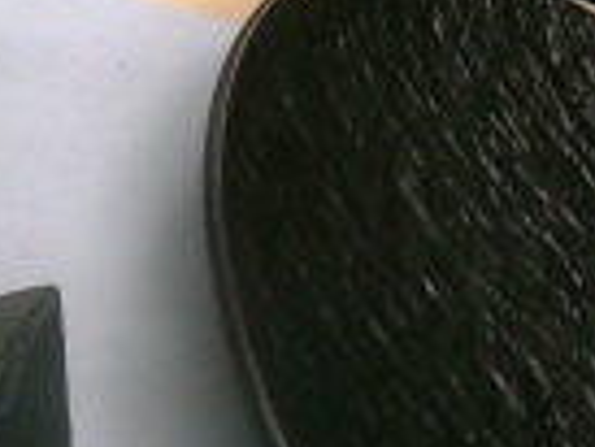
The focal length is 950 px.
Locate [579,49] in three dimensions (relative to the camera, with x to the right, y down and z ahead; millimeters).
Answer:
(71, -43, 243)

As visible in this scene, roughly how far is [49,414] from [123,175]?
0.250 feet

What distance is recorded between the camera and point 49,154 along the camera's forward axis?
0.156 m

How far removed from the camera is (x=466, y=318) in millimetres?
174

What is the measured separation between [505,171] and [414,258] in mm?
45

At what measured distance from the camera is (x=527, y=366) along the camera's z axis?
0.577 ft

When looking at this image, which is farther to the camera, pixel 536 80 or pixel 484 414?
pixel 536 80

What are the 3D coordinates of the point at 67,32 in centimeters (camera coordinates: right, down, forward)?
(-4.3, -3.5, 17.6)

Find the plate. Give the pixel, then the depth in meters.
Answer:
[558, 310], 0.191 meters

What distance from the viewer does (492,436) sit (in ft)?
0.524

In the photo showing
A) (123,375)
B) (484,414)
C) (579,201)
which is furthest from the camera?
(579,201)

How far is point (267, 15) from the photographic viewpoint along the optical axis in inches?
6.73

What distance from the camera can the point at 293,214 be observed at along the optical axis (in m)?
0.154

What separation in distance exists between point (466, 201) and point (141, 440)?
90 millimetres

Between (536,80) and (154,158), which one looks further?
(536,80)

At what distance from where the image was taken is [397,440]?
0.145 m

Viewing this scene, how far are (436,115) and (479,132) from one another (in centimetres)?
1.4

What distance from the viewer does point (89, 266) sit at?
0.146 meters
